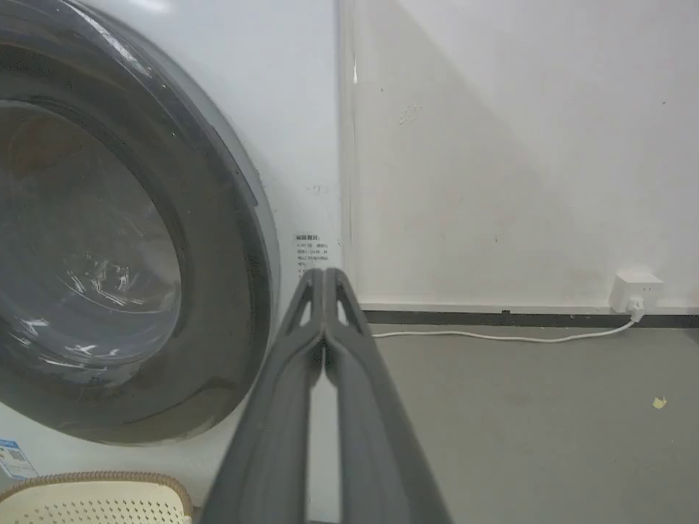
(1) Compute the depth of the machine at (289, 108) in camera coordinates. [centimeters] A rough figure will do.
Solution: 28 cm, roughly.
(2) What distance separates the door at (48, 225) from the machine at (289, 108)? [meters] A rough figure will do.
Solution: The distance is about 0.32 m.
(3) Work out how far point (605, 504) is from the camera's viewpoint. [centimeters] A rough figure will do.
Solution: Around 58 cm.
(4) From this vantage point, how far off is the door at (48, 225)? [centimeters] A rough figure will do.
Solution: Around 37 cm.
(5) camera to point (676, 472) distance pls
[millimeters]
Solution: It's 623 mm away.
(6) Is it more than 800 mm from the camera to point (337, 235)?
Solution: Nope
